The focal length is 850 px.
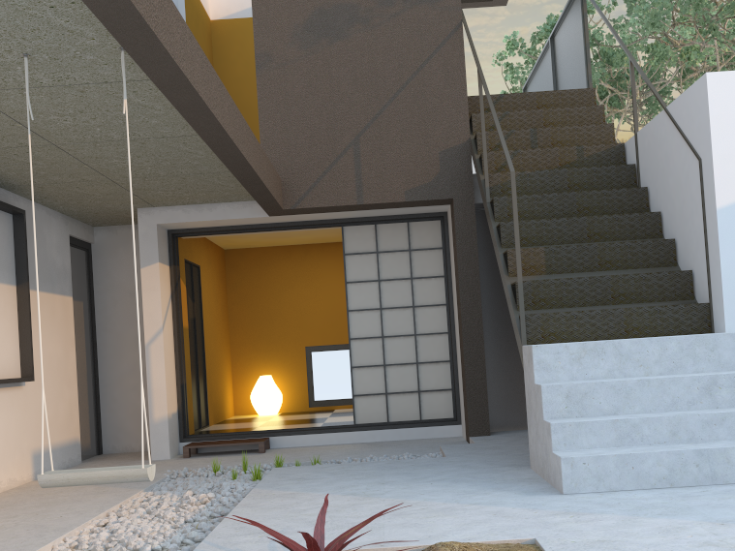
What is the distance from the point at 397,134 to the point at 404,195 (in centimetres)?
51

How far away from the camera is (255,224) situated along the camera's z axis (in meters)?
7.84

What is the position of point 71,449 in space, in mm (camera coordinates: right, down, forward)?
(-2530, 1489, 7257)

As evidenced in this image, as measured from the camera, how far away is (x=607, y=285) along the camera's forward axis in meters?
5.34

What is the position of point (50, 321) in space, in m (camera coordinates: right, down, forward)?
(-2.61, 0.39, 7.06)

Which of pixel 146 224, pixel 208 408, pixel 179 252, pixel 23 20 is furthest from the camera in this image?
pixel 208 408

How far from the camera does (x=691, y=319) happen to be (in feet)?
16.6

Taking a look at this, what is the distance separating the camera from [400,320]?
25.7 feet

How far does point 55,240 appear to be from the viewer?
7325 mm

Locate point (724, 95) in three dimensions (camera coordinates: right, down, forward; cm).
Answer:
(207, -104, 500)

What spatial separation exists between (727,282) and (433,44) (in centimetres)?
342

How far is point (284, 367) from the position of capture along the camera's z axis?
34.5 feet

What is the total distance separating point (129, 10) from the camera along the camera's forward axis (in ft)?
9.91

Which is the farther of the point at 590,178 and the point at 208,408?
the point at 208,408

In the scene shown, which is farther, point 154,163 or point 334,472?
point 154,163

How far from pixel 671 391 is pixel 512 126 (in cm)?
330

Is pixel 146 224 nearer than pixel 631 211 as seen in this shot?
No

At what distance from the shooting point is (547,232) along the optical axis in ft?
19.3

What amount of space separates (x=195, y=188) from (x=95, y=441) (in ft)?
9.27

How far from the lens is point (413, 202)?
23.7ft

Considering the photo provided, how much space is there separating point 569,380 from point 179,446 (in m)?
4.19

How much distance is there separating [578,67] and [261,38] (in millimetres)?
2961

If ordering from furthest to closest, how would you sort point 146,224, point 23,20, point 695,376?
point 146,224, point 695,376, point 23,20
